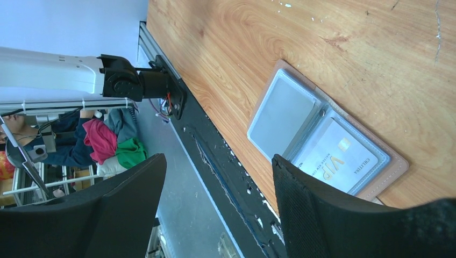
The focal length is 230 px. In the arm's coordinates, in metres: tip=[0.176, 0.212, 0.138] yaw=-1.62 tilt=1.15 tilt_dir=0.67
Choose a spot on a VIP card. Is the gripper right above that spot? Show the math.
VIP card: pixel (339, 162)
Spot straight below the gripper: (323, 141)
Gap right in the picture ≈ 0.016 m
Gap up in the picture ≈ -0.017 m
Picture right, in the arm's axes = (cos(yaw), sin(yaw)) = (cos(-1.62), sin(-1.62)) = (-0.049, -0.999)
Picture up, in the arm's axes = (-sin(yaw), cos(yaw)) = (0.999, -0.049)
Move = gap right × picture right + gap up × picture up = 0.016 × (-0.049, -0.999) + (-0.017) × (0.999, -0.049) = (-0.018, -0.015) m
Goal = tip + move = (0.176, 0.212) + (-0.018, -0.015) = (0.158, 0.197) m
Distance to move = √((-0.018)² + (-0.015)²) = 0.023 m
Lined up (within 0.02 m)? 0.023 ≥ 0.02, so no
